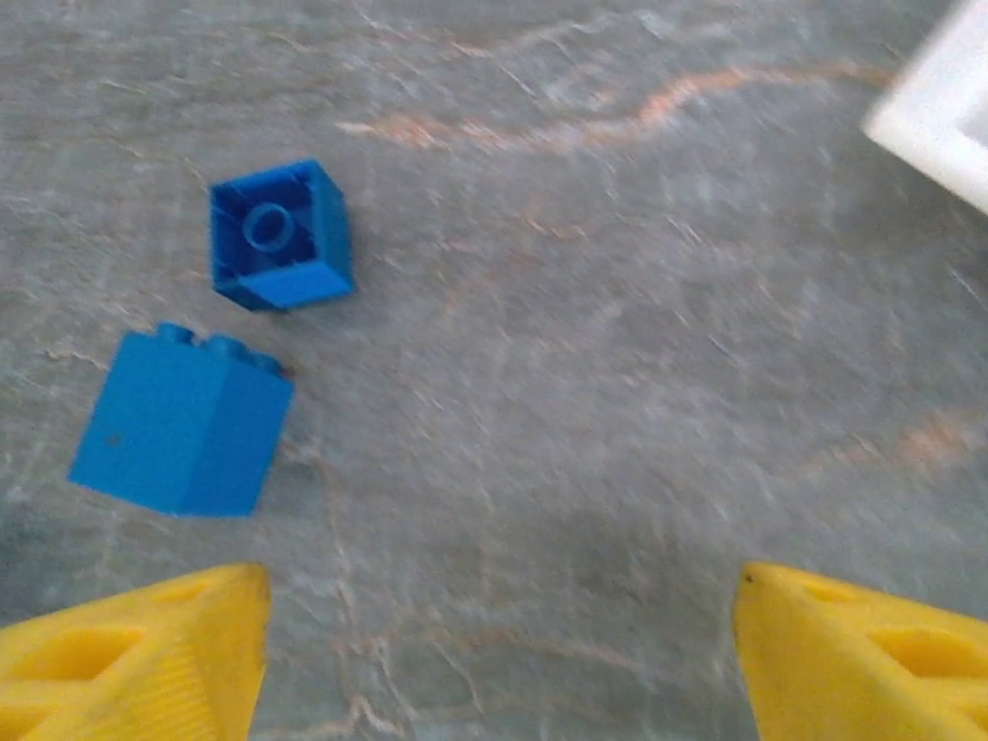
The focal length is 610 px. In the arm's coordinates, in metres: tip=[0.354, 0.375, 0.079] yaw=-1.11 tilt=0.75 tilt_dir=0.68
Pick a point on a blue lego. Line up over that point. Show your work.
Blue lego: pixel (179, 440)
Going straight down, the gripper lands at: (549, 570)
Error right in the picture ~ -0.081 m
Error up in the picture ~ 0.029 m
Picture right, in the arm's axes = (cos(yaw), sin(yaw)) = (cos(-1.11), sin(-1.11)) = (0.445, -0.896)
Picture up, in the arm's axes = (-sin(yaw), cos(yaw)) = (0.896, 0.445)
Move = error right * picture right + error up * picture up = -0.081 * (0.445, -0.896) + 0.029 * (0.896, 0.445) = (-0.010, 0.085) m
New position = tip + move = (0.354, 0.375) + (-0.010, 0.085) = (0.344, 0.460) m
Length of the move = sqrt((-0.010)**2 + 0.085**2) = 0.086 m
Lined up before the move (within 0.02 m)? 0.086 >= 0.02, so no
